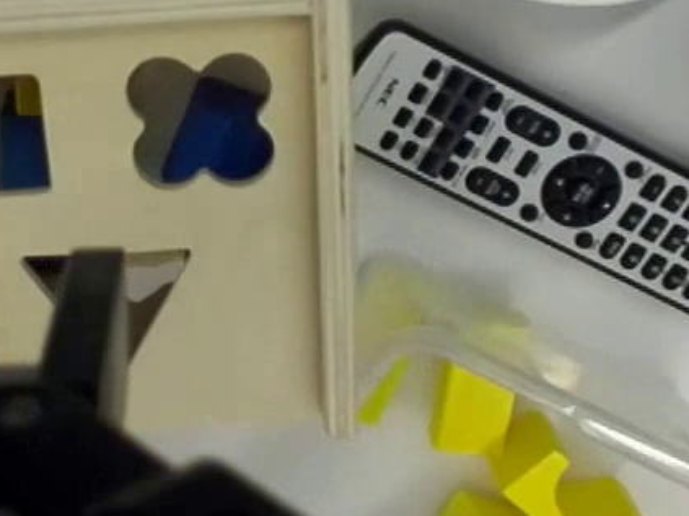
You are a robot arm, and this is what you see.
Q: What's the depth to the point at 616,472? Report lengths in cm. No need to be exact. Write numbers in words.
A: fifty-five centimetres
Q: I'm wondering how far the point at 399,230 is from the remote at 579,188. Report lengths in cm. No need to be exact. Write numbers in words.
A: seven centimetres
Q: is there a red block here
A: nope
